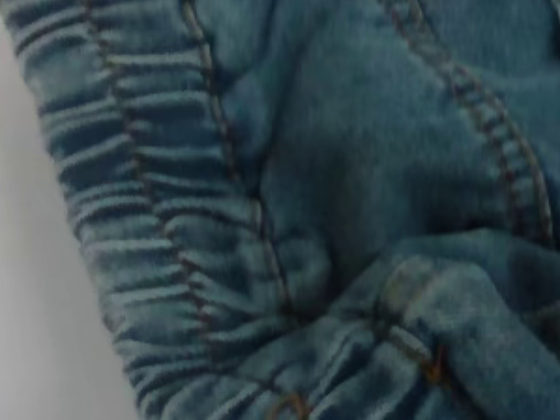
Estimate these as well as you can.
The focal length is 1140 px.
Query: How far back from the lens is the spot at pixel [55, 10] in centimeters? Just the number.
Result: 28.0
Query: Camera-to-spot at pixel [182, 59] range in centimeters? Just the number.
Result: 28.1
Query: Find the depth of the spot at pixel [10, 137]. Use centimeters. Just the number.
Result: 28.6
Query: Is the spot at pixel [358, 87] less than 10 cm out from the lens?
Result: no
Query: Estimate the distance between the camera and the spot at pixel [309, 263]. Use centimeters. Just the number.
Result: 26.4
Query: Camera-to-spot at pixel [545, 295] range in centimeters? Just the number.
Result: 25.5
Query: For this image, determine the depth of the spot at pixel [497, 126]. Use centimeters. Just the number.
Result: 26.0
